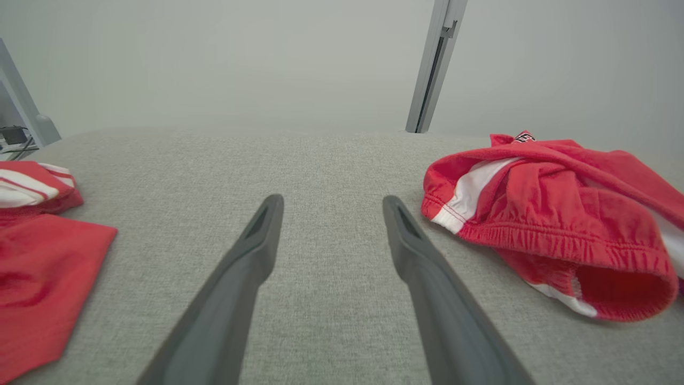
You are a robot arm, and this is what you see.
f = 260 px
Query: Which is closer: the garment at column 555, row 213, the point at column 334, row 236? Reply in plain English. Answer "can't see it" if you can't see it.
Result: I'd say the garment at column 555, row 213.
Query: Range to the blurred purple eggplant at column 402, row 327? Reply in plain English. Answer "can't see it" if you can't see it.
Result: can't see it
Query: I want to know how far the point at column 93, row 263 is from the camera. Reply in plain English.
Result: The camera is 160 millimeters from the point at column 93, row 263.
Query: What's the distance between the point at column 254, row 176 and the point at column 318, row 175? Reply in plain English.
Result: 64 millimeters
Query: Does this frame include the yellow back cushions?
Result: no
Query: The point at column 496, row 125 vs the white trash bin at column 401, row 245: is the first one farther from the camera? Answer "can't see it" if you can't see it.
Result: can't see it
